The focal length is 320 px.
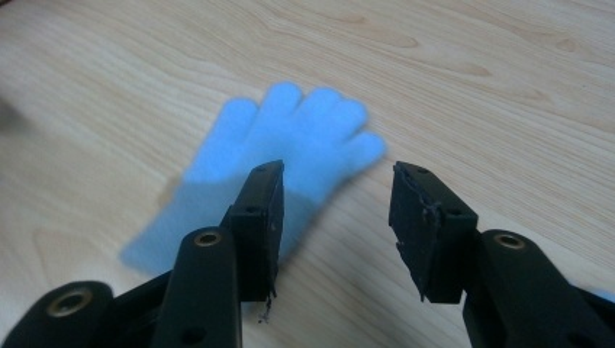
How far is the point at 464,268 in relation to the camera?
75 millimetres

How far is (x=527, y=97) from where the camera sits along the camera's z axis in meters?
0.195

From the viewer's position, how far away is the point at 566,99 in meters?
0.195

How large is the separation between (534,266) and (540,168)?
13.8 cm

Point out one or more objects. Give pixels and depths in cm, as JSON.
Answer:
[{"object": "blue glove", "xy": [283, 152], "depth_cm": 15.7}]

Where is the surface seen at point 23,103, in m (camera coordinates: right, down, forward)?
(-0.164, -0.041, 0.181)

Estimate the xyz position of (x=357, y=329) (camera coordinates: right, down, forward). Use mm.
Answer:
(21, 65, 131)

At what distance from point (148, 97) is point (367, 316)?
0.552 feet

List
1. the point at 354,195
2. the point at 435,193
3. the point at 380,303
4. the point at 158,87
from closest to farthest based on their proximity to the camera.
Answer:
the point at 435,193, the point at 380,303, the point at 354,195, the point at 158,87

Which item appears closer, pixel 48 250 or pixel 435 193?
pixel 435 193

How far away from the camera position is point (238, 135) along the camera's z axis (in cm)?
16.5

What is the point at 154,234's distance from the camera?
0.126 meters

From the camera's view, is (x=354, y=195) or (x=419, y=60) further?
(x=419, y=60)

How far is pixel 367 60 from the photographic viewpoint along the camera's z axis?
0.207 metres

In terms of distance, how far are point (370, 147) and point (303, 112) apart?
0.133ft

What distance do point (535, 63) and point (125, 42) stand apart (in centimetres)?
27.4

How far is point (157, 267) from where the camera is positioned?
0.118 metres

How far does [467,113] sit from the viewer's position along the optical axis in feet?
0.613
